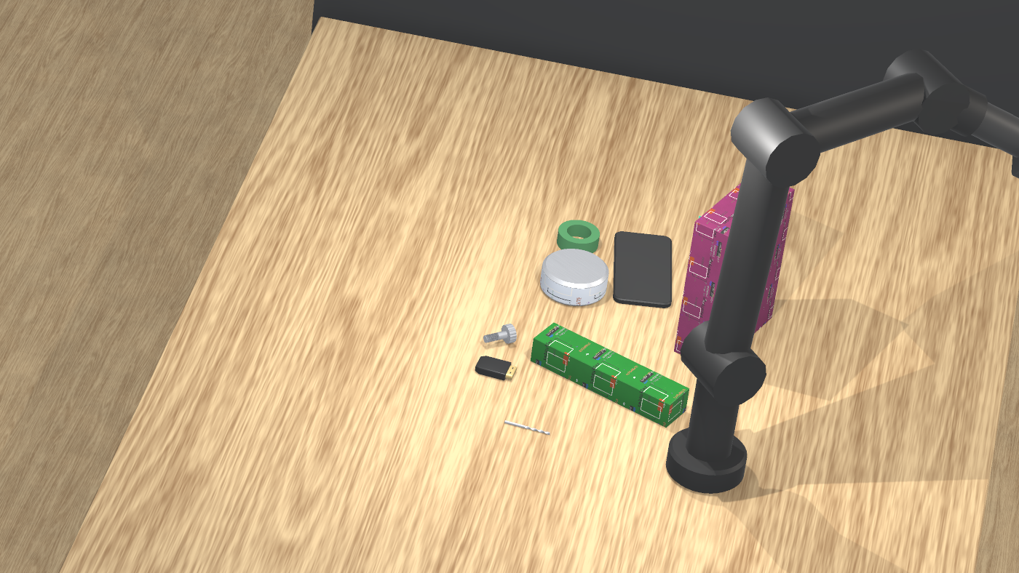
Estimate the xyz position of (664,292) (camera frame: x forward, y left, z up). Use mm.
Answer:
(4880, -197, -8)

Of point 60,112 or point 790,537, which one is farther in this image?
point 60,112

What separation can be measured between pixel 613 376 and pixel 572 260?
9.67 inches

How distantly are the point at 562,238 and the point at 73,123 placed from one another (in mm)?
1693

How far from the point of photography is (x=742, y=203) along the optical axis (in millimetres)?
4367

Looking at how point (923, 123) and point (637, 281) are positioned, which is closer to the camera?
point (923, 123)

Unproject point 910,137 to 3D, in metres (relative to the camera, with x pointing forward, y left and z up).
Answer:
(5.260, -0.550, 0.205)

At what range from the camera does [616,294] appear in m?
4.865

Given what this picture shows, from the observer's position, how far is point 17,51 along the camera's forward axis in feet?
21.585

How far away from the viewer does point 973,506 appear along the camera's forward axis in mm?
4599

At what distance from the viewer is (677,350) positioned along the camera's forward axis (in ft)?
15.704

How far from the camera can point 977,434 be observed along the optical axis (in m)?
4.718

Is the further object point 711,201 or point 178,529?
point 711,201

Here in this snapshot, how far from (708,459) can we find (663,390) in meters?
0.141

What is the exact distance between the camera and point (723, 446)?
4549 millimetres

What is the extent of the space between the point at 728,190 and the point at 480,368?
0.565m

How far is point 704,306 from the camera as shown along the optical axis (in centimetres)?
473.0
